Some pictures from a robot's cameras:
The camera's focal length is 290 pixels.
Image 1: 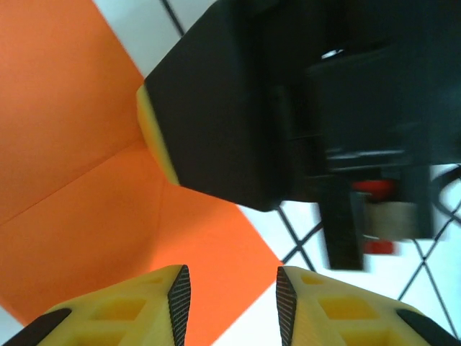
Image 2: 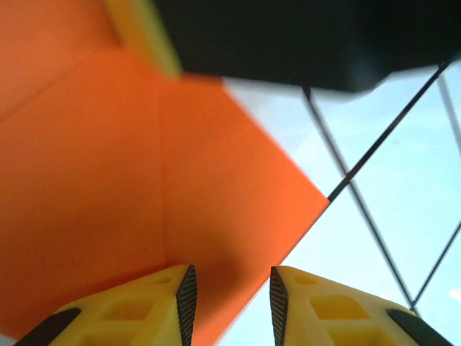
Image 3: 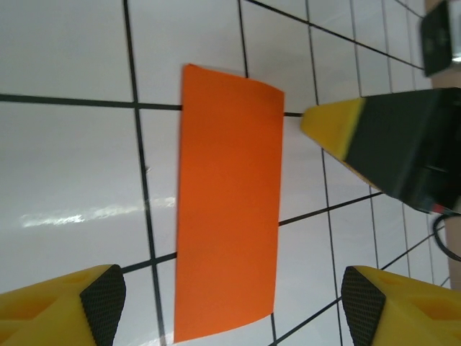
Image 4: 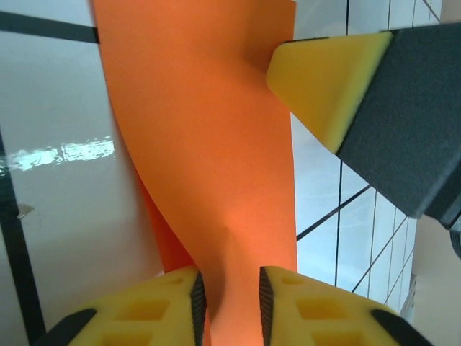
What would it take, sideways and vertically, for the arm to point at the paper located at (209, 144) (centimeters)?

Shift 0.9 cm to the left and 3.5 cm up.

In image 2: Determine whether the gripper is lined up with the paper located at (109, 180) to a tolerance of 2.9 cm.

No

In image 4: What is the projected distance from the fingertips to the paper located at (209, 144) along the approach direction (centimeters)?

I'd say 3.2 cm.

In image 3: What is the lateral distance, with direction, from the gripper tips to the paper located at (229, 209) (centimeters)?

Looks like 0.2 cm to the left.

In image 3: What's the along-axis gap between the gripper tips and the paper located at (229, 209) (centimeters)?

About 11.8 cm, forward only.

